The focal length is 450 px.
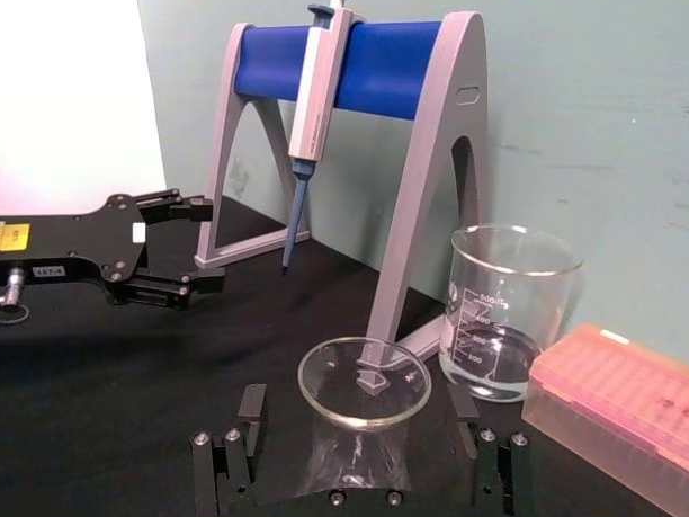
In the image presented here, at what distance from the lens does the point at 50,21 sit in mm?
802

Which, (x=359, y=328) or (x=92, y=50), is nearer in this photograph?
(x=359, y=328)

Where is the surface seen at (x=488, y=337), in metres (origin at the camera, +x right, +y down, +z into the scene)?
(0.106, 0.058, 0.329)

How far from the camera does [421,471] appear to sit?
0.291 metres

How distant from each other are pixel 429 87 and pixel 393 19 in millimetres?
182

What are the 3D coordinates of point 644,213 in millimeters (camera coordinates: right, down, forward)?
(217, -33, 322)

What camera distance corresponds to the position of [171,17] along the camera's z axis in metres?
0.785

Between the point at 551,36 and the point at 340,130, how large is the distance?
0.261 m

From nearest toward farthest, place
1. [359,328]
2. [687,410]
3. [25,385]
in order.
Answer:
[687,410] < [25,385] < [359,328]

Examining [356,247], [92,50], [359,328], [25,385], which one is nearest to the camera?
[25,385]

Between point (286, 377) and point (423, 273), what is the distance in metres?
0.208

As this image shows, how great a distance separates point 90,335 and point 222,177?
21.9cm

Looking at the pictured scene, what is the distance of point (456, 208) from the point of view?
1.458ft

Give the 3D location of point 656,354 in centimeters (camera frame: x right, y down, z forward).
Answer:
(22.7, 7.0, 32.4)

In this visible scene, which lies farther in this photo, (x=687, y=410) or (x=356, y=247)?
(x=356, y=247)

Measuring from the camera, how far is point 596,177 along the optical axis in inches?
13.38

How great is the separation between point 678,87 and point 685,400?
0.660 feet

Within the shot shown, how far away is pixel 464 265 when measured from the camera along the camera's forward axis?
1.057 ft

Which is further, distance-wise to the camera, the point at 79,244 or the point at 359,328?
the point at 359,328

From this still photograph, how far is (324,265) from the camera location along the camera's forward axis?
56.1cm

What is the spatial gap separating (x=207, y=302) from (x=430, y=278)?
0.800ft

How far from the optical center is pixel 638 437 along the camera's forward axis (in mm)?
269

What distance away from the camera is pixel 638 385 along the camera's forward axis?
0.296 meters
